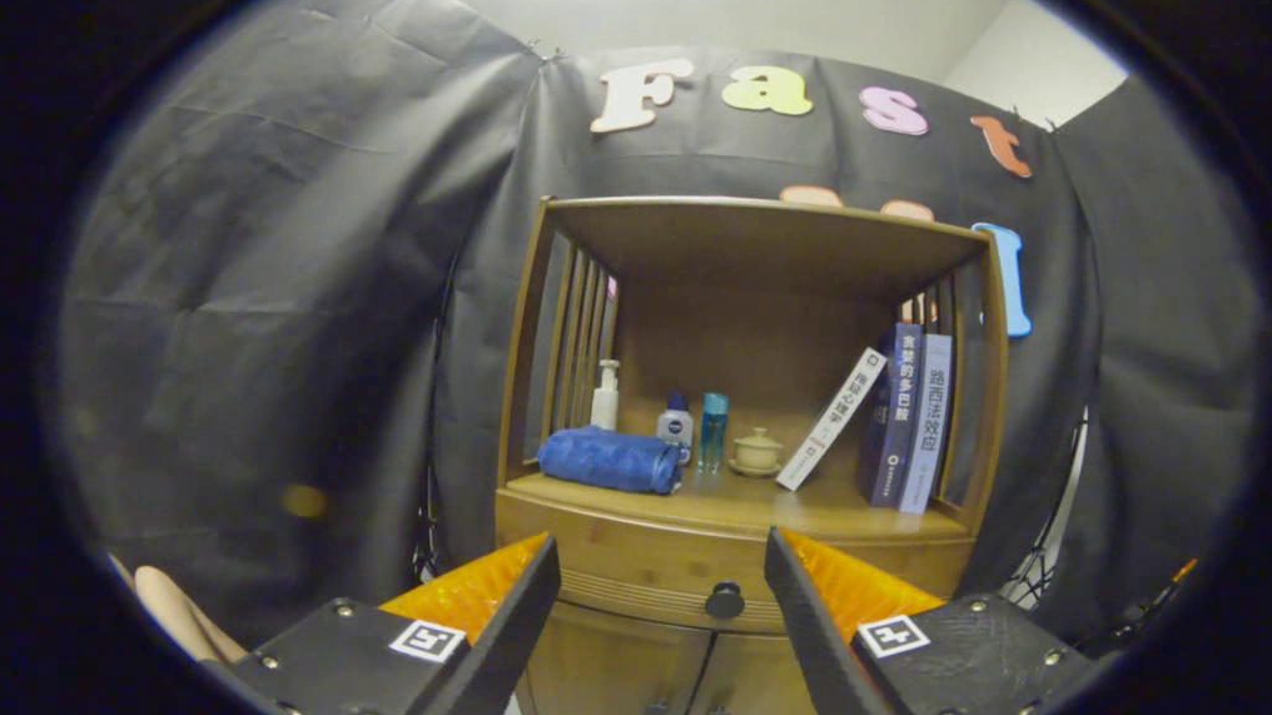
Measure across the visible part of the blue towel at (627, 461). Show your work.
Physical size ≈ 17.3 cm
Edge pixels: (543, 447), (680, 471)
Apparent size = √((680 − 543)² + (471 − 447)²) = 139 px
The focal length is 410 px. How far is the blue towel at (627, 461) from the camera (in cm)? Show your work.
Depth = focal length × physical size ÷ apparent size = 410 × 17.3 ÷ 139 = 51.0 cm
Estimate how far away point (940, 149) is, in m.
0.700
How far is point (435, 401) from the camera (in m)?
0.769
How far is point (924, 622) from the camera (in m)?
0.063
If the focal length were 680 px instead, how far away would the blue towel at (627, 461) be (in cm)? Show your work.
Depth = focal length × physical size ÷ apparent size = 680 × 17.3 ÷ 139 = 84.6 cm
